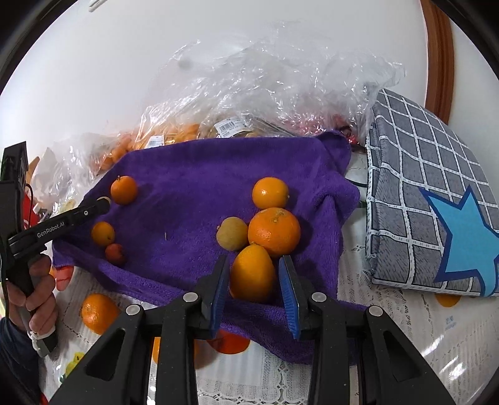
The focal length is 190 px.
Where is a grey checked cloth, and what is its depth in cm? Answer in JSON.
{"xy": [413, 151], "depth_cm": 17.5}
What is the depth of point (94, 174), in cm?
30.6
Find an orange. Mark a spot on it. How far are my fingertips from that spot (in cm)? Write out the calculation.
Where the fingertips would meet: at (254, 264), depth ≈ 12.9 cm
Orange: at (274, 228), depth ≈ 13.8 cm
Ahead = object depth - fingertip depth = 13.8 - 12.9 = 0.9 cm
Right of the fingertips ≈ 1.4 cm
Down from the fingertips ≈ -2.5 cm
Total distance = √(ahead² + right² + down²) = √(0.9² + 1.4² + (-2.5)²) = 3.0 cm
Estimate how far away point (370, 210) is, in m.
0.154
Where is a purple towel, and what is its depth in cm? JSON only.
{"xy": [193, 184], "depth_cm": 23.8}
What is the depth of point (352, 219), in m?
0.173
